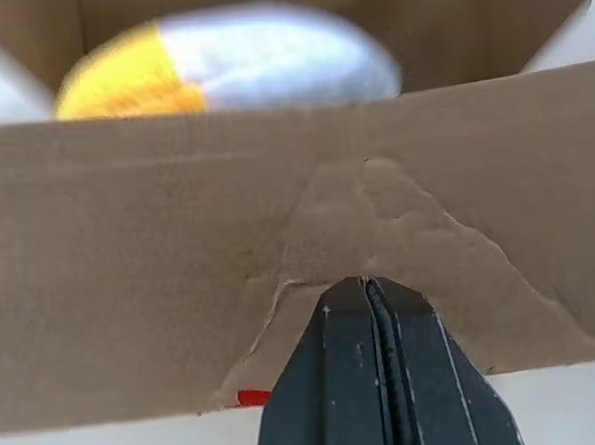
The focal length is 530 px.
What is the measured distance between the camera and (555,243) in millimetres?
101

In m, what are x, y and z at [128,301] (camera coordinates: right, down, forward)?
(-0.032, 0.015, 0.101)

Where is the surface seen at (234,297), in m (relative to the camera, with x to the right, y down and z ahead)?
(-0.012, 0.015, 0.101)

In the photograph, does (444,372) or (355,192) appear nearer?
(444,372)

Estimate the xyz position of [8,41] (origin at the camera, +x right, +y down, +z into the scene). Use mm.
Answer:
(-82, -51, 157)

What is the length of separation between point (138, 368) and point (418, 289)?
0.06m

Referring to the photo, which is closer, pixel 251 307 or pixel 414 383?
pixel 414 383

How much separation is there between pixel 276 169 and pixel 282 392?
0.05 meters

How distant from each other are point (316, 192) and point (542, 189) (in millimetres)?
44

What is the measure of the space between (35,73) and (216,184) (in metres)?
0.10

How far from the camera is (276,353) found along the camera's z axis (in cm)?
10.2

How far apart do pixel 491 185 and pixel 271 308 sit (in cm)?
4.9

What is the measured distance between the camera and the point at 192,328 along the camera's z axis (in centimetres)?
10.2

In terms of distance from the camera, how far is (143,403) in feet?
0.34

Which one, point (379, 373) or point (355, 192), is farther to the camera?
point (355, 192)

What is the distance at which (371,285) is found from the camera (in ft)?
0.29

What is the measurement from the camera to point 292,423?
6.0 centimetres

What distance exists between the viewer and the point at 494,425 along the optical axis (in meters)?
0.06

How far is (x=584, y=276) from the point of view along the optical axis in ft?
0.33

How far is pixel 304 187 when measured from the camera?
100 millimetres

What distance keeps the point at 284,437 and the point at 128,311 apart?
0.05 metres
